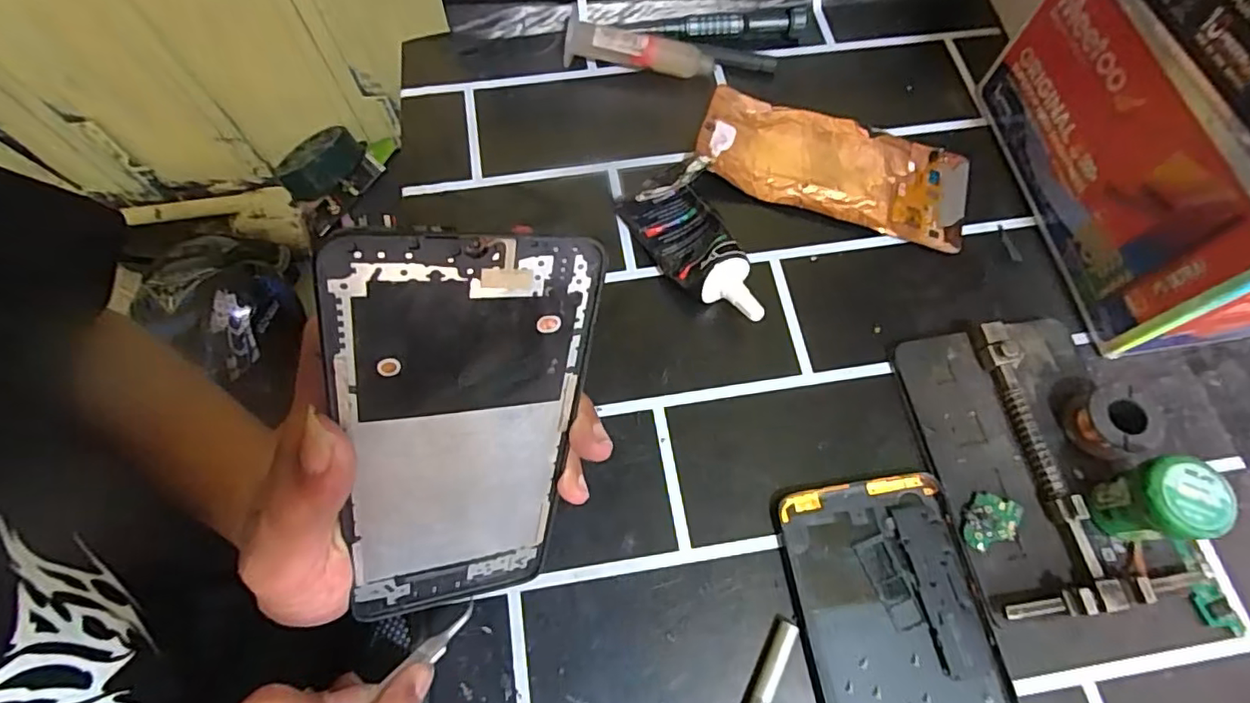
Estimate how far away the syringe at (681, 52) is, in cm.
34.8
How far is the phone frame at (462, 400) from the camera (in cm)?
19.3
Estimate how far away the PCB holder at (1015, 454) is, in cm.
26.2
